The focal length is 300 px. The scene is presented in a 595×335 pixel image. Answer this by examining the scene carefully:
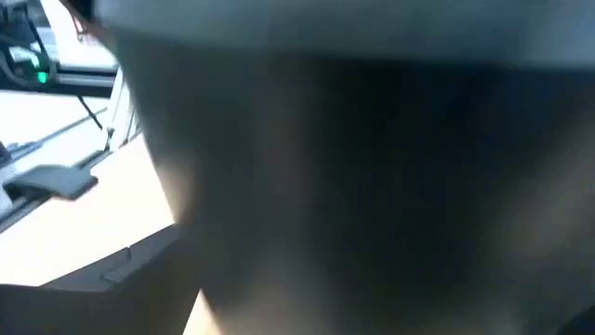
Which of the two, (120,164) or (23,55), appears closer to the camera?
(120,164)

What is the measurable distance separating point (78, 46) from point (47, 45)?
0.036 metres

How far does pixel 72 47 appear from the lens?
0.406 meters

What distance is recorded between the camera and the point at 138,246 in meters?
0.073

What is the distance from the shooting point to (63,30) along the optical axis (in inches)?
15.90

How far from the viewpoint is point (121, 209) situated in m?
0.198

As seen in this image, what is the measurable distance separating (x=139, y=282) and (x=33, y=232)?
0.172 meters

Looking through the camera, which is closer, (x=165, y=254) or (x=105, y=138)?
(x=165, y=254)

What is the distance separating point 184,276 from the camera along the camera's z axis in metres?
0.083

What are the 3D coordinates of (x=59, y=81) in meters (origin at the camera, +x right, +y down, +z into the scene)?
(-0.297, -0.110, 0.375)

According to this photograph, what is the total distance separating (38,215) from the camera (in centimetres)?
19.3

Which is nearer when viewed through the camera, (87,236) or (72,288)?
(72,288)

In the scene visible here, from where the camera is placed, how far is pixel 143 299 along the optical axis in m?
0.065

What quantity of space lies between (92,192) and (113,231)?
53 millimetres

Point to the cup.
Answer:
(372, 186)

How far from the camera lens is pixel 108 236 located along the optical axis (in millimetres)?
177

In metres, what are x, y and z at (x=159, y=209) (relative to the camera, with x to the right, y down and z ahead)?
(-0.090, 0.027, 0.199)

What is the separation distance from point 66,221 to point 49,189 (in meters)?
0.034
